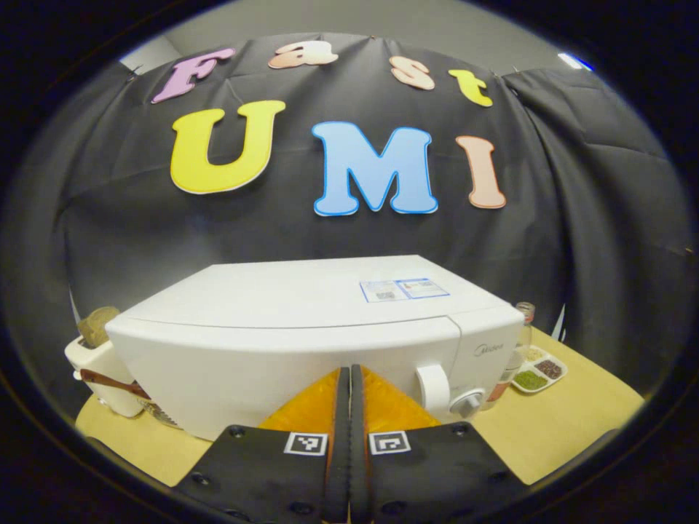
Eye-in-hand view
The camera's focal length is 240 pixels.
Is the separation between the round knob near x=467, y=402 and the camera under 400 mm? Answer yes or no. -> yes
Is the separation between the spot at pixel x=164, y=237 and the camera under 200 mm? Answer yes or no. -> no
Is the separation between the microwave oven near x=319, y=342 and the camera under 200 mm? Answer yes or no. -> yes
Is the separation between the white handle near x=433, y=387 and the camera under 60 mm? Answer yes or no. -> no
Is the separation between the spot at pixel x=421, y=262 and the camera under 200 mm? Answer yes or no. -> no
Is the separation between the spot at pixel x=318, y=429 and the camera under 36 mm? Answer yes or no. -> no
